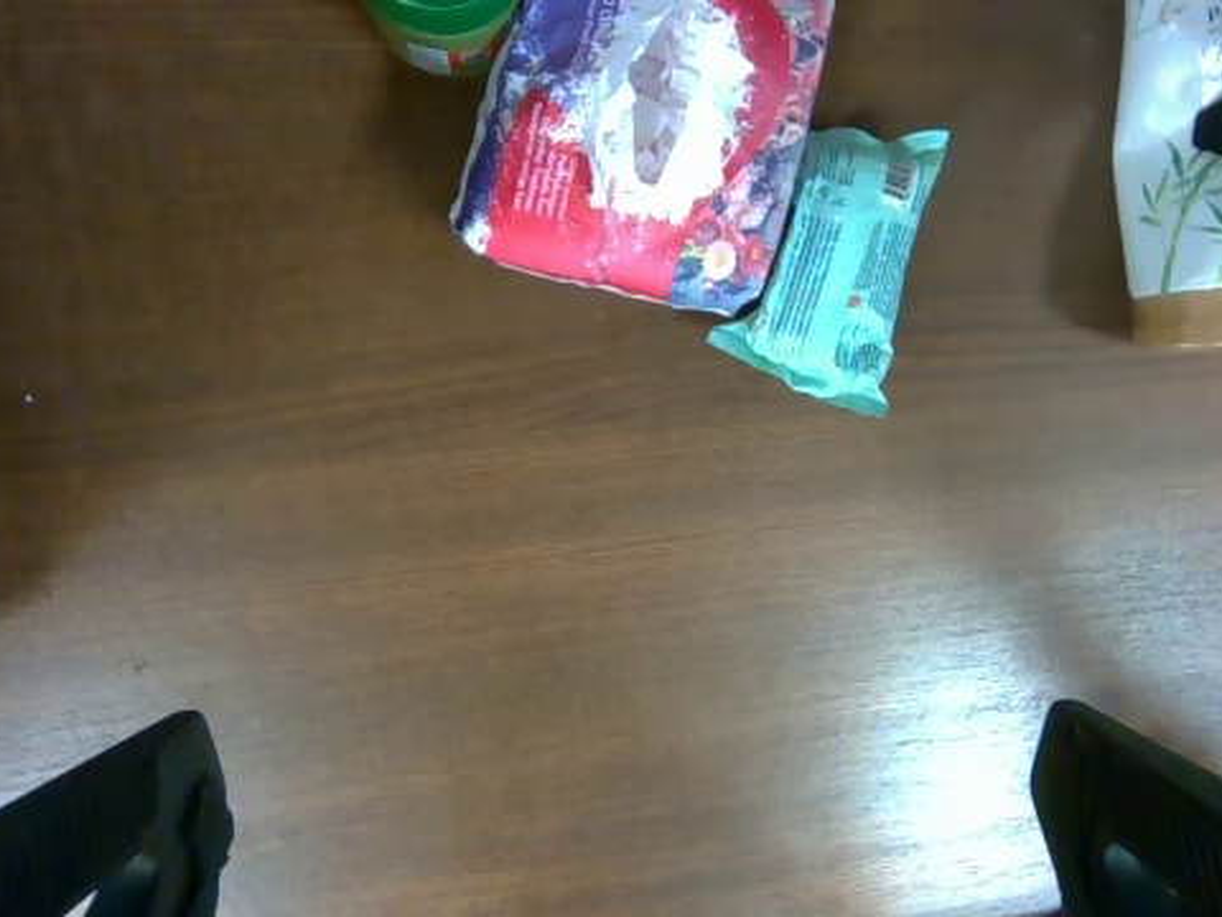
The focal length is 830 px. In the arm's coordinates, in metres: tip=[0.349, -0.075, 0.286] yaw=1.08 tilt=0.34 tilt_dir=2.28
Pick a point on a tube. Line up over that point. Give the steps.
Tube: at (1200, 42)
Where the gripper would land: (552, 445)
Gap right in the image ≈ 0.279 m
Gap up in the image ≈ 0.181 m
Image right, in the arm's axes = (cos(yaw), sin(yaw)) = (cos(1.08), sin(1.08)) = (0.471, 0.882)
Image up, in the arm's axes = (-sin(yaw), cos(yaw)) = (-0.882, 0.471)
Move = gap right * image right + gap up * image up = 0.279 * (0.471, 0.882) + 0.181 * (-0.882, 0.471) = (-0.028, 0.331) m
Goal = tip + move = (0.349, -0.075) + (-0.028, 0.331) = (0.321, 0.256) m
Distance to move = sqrt((-0.028)^2 + 0.331^2) = 0.332 m
Lined up to begin with (within 0.02 m)? 0.332 >= 0.02, so no
